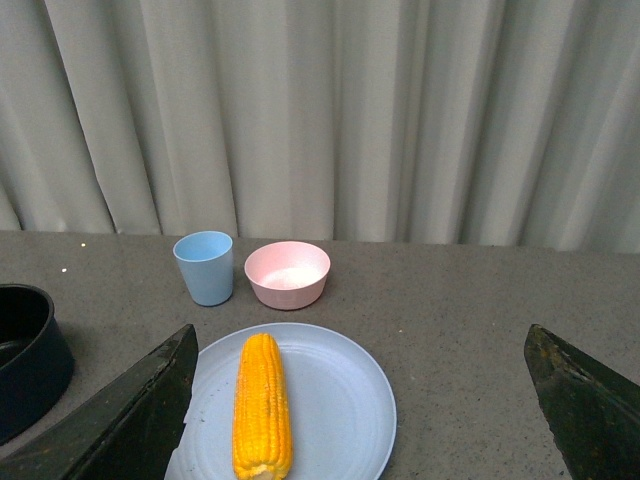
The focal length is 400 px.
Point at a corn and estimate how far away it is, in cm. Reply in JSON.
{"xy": [263, 445], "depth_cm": 32.2}
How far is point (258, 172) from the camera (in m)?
0.663
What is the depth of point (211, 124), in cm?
61.2
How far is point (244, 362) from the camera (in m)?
0.410
